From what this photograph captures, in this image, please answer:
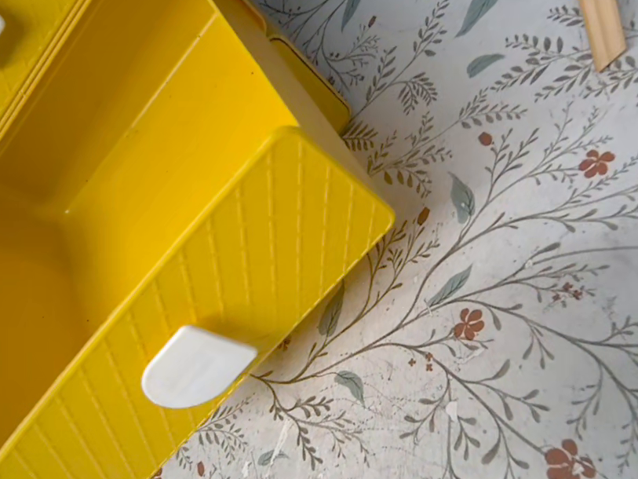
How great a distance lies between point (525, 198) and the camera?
0.834 ft

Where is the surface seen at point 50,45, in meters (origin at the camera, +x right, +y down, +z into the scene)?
(-0.126, -0.085, 0.296)

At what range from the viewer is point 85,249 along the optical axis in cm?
36.6

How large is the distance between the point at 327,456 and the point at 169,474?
0.138m

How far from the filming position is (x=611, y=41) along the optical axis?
240mm

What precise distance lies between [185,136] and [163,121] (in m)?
0.025

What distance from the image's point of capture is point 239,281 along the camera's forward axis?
204mm

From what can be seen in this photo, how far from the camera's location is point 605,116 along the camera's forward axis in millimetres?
242

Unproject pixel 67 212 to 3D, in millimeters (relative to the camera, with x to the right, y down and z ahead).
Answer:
(-163, -13, 391)

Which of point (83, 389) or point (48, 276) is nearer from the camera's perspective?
point (83, 389)

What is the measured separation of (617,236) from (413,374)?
0.114 meters

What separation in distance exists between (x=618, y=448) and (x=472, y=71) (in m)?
0.213

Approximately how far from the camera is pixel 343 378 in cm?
28.9

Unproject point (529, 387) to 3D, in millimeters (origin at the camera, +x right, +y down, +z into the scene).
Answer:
(92, 60, 215)

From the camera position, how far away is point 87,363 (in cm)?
20.5

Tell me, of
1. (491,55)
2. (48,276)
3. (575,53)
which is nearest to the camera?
(575,53)

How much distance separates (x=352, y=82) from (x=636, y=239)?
0.758ft

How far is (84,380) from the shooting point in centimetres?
20.8

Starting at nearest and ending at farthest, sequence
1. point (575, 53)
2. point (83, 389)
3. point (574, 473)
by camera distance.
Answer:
point (574, 473), point (83, 389), point (575, 53)

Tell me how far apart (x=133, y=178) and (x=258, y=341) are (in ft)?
0.558

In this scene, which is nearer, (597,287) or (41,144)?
(597,287)

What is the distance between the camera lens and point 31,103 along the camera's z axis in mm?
321

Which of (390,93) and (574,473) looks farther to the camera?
(390,93)
